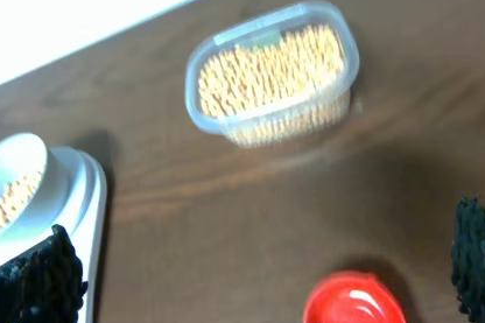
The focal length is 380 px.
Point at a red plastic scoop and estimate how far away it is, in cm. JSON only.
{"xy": [351, 304], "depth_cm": 25.3}
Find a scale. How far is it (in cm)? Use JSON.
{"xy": [82, 215], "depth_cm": 38.5}
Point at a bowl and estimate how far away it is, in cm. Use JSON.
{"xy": [19, 156], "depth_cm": 42.1}
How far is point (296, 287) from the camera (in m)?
0.296
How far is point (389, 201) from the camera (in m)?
0.307
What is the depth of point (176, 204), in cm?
38.5
